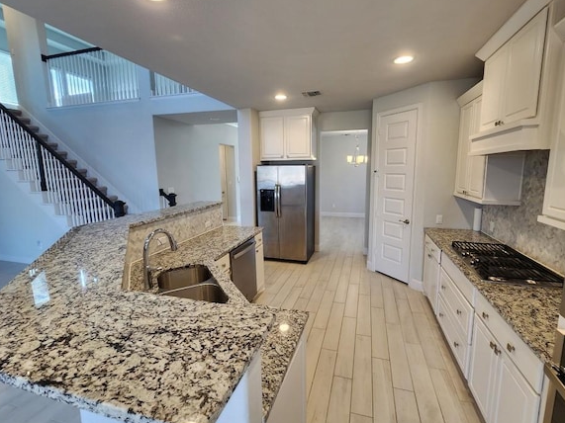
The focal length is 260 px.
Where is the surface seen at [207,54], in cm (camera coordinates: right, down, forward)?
(-65, -137, 230)

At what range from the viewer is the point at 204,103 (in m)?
4.53

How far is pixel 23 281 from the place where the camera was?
1.16m

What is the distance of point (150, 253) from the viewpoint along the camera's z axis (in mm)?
2218

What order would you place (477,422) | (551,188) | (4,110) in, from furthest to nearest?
(4,110) > (477,422) > (551,188)

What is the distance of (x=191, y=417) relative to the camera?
18.2 inches

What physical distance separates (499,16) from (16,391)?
14.2 ft

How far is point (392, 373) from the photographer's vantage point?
2091 mm

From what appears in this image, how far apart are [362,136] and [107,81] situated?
250 inches

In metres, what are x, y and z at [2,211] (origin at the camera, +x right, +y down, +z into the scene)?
(-4.87, 0.00, 4.80)

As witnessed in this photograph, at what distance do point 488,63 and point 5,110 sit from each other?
6.54m

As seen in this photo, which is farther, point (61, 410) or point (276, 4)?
point (61, 410)

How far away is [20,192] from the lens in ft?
15.1

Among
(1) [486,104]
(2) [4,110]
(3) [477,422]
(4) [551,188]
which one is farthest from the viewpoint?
(2) [4,110]

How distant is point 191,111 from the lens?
463 centimetres

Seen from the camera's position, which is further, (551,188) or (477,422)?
(477,422)

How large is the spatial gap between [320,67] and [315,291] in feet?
8.72

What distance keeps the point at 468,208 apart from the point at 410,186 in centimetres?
69

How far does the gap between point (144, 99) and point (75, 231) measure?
3.76 m

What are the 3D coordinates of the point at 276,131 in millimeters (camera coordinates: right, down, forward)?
(-91, -1374, 4524)

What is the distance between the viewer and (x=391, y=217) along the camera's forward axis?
366 centimetres

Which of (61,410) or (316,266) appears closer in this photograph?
(61,410)

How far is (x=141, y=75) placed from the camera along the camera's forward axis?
4.88 meters
